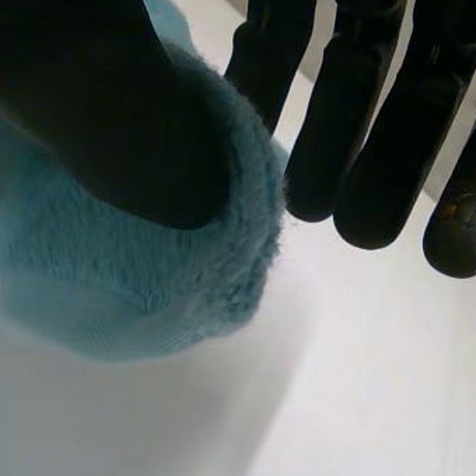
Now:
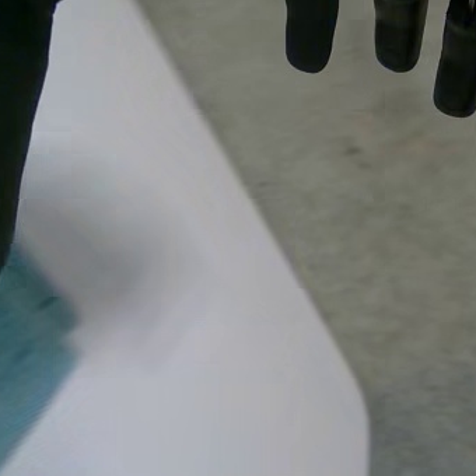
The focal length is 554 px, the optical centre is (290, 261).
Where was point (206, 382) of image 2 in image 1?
[397, 271]
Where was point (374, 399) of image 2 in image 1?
out of view
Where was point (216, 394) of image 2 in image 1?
[405, 277]
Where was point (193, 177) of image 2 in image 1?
hidden
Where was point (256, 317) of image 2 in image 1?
[418, 235]
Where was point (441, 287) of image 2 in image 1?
out of view
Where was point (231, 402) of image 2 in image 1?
[417, 283]
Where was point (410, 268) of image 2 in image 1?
out of view
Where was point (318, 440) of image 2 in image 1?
out of view
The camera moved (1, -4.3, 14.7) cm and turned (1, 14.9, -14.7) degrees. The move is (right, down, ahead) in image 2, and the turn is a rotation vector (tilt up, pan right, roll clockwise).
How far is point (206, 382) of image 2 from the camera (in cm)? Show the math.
Match in image 1: (397, 271)
Lens distortion: small
Without the rotation = (397, 271) rotated by (-1, -14.9, 14.7) degrees = (246, 289)
Parallax in y = 289 - 382 = -93 px
Pixels from centre = 289 - 261 = 28 px
Depth = (focal length · move down - pixels from centre · move ahead) / parallax = (554 · (-4.3) - 28 · 14.7) / (-93) = (-2382.2 - 411.6) / (-93) = -2793.8 / (-93) = 30.0 cm
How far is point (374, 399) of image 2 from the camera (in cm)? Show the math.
Match in image 1: out of view, so can't triangulate
Depth by eye ≈ 58.6 cm
